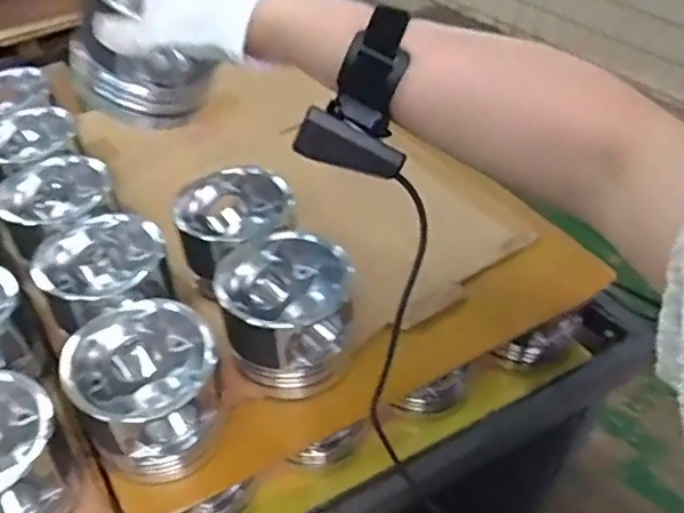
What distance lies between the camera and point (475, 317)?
626 millimetres

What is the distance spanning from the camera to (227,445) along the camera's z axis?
1.678 ft

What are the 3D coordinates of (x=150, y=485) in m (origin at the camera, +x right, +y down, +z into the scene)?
(-0.157, 0.186, 0.489)

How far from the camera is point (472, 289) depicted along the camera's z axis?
2.064 ft

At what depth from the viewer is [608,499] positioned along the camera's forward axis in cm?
135.8

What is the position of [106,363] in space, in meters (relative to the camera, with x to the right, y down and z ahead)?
(-0.191, 0.087, 0.492)

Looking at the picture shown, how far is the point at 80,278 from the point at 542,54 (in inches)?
16.98

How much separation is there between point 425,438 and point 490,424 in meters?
0.097

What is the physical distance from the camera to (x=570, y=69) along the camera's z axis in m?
0.379

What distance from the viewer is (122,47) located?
18.12 inches

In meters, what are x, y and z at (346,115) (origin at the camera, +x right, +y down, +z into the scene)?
(0.001, -0.087, 0.414)

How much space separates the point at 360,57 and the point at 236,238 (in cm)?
23.3

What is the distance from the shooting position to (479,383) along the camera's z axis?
27.73 inches

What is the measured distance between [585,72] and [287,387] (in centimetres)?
33.3

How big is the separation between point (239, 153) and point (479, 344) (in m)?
0.447

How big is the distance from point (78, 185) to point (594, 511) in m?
1.220

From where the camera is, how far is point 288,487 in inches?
23.86

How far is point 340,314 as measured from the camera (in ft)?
1.725
